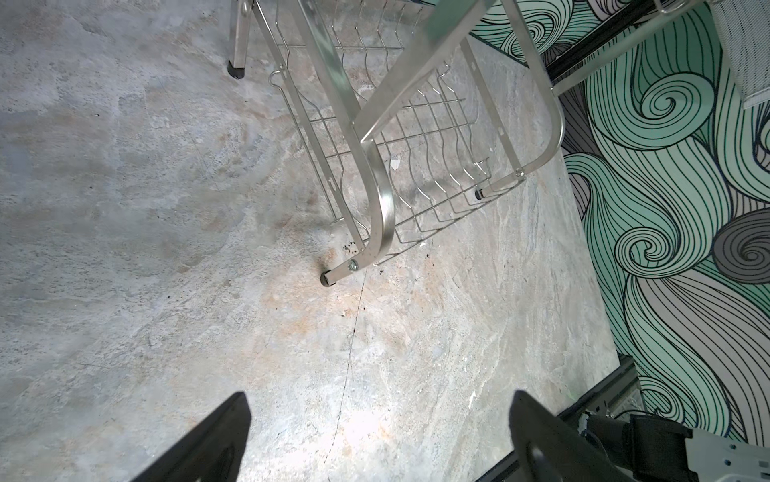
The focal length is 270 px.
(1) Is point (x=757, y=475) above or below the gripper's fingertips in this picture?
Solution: below
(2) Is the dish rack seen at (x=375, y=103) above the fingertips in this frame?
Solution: yes
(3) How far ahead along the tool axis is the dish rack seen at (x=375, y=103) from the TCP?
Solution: 9.4 centimetres
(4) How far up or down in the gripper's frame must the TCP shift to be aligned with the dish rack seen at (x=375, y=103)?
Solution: 8.7 centimetres up
